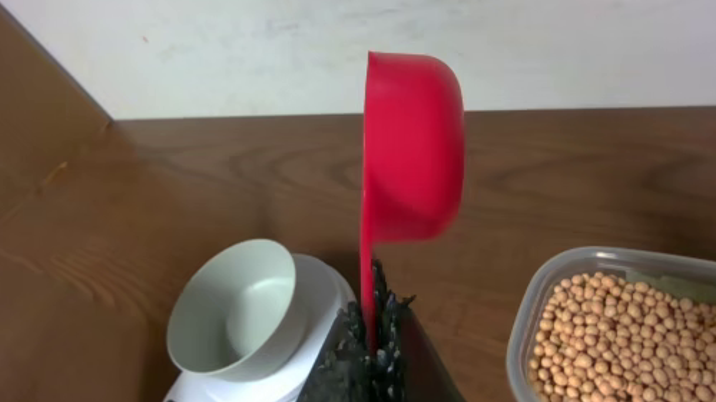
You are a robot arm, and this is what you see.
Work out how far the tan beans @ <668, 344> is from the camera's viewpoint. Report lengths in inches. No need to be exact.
10 in
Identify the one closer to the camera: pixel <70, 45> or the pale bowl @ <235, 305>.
the pale bowl @ <235, 305>
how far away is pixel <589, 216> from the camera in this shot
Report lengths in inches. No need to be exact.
15 in
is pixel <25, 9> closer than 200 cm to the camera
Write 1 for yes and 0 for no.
1
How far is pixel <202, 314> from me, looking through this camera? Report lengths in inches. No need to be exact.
16 in
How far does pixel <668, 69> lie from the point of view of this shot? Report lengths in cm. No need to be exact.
40 cm
